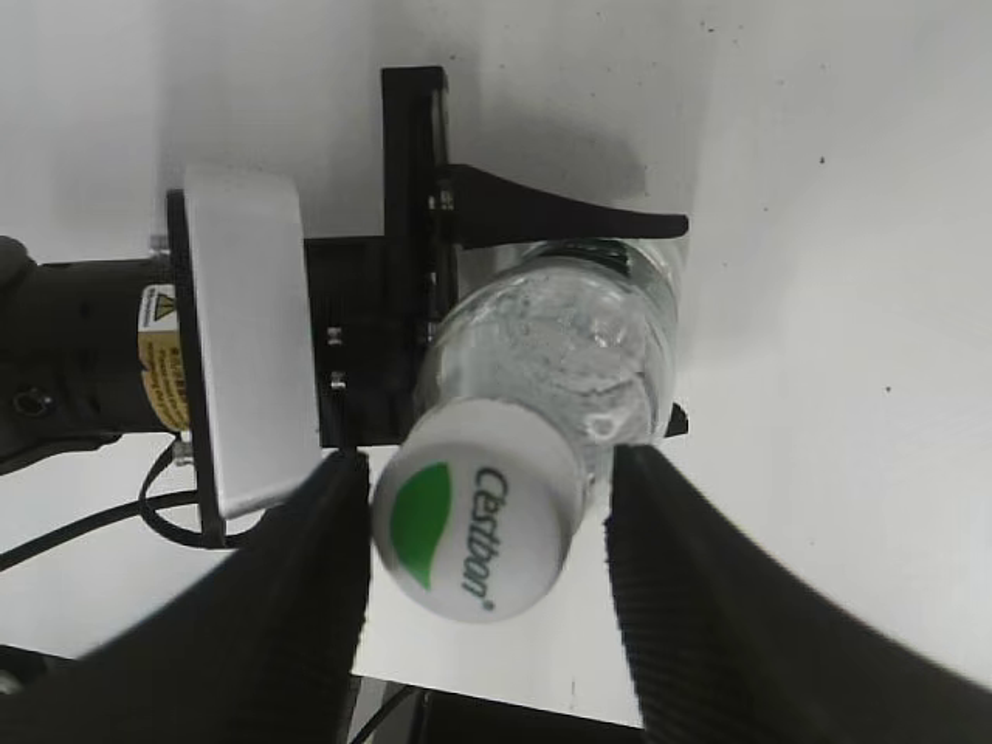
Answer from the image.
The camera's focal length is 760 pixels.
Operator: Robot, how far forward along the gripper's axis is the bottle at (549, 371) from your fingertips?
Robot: 32 mm.
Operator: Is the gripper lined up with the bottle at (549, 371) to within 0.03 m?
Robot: Yes.
